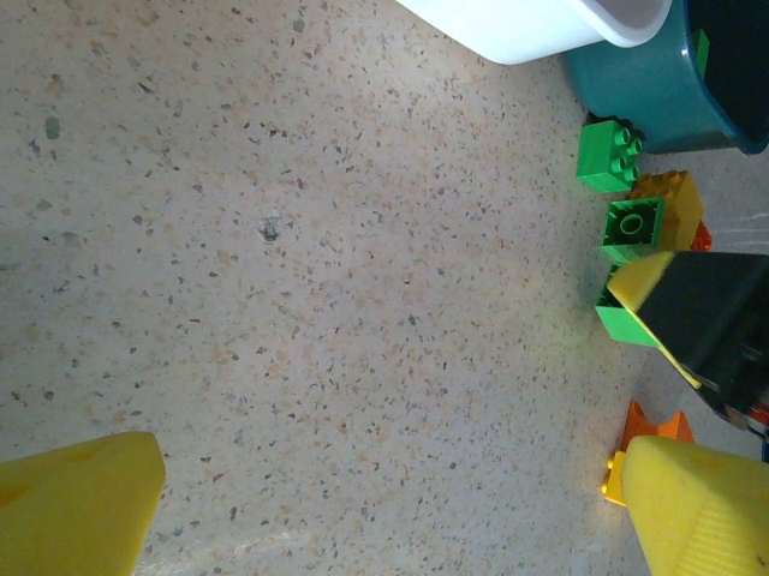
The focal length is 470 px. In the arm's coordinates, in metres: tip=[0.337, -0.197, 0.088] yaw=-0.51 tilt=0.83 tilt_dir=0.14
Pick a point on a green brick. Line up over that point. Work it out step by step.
Green brick: pixel (609, 150)
Going straight down, the gripper lands at: (238, 390)
Gap right in the picture ≈ 0.204 m
Gap up in the picture ≈ 0.109 m
Picture right, in the arm's axes = (cos(yaw), sin(yaw)) = (cos(-0.51), sin(-0.51)) = (0.873, -0.488)
Picture up, in the arm's axes = (-sin(yaw), cos(yaw)) = (0.488, 0.873)
Move = gap right × picture right + gap up × picture up = 0.204 × (0.873, -0.488) + 0.109 × (0.488, 0.873) = (0.231, -0.004) m
Goal = tip + move = (0.337, -0.197) + (0.231, -0.004) = (0.568, -0.201) m
Distance to move = √(0.231² + (-0.004)²) = 0.231 m
Lined up before moving (within 0.02 m)? 0.231 ≥ 0.02, so no
